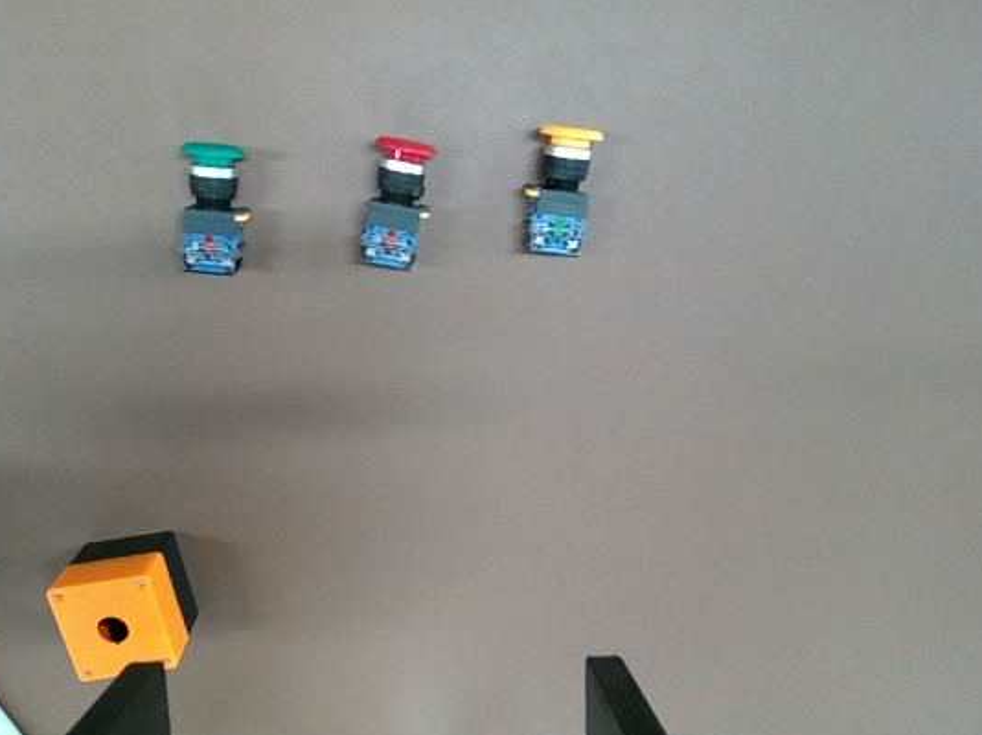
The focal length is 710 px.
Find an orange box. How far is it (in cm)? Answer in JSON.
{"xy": [118, 614], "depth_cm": 48.6}
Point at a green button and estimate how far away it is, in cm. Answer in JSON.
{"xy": [210, 204], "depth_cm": 44.0}
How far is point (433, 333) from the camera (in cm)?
49.4
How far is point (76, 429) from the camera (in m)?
0.51
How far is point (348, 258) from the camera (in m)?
0.47
